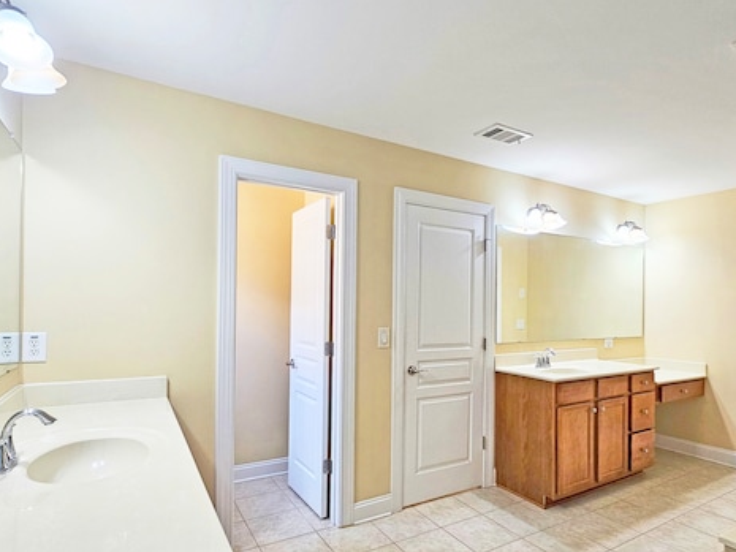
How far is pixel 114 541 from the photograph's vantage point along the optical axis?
84cm

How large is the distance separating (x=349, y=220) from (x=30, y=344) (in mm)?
1591

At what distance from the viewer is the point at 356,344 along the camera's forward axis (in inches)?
103

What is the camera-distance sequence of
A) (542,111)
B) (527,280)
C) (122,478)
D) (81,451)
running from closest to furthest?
(122,478), (81,451), (542,111), (527,280)

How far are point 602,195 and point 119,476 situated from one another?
4.13m

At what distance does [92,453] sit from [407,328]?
5.85 ft

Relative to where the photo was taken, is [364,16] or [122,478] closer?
[122,478]

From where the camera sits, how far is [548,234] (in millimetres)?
3574

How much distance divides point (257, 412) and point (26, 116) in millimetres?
2310

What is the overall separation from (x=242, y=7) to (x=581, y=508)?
128 inches

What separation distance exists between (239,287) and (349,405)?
1388mm

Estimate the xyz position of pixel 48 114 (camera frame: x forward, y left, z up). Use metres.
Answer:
(1.96, 1.33, 0.67)

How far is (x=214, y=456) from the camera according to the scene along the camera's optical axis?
86.3 inches

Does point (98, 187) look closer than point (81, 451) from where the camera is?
No

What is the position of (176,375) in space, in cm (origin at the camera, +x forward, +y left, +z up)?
(213, 91, -48)

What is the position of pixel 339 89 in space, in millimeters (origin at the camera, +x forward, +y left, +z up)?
(2177, 128, 895)

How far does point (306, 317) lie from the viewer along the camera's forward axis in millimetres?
2960

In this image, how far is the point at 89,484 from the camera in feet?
3.63

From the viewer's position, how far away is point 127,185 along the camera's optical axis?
2.08 meters

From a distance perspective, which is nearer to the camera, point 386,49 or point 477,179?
point 386,49

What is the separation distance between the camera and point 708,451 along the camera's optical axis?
3536 millimetres

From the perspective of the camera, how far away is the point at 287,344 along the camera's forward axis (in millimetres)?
3559

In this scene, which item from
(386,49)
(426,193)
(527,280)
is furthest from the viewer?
(527,280)
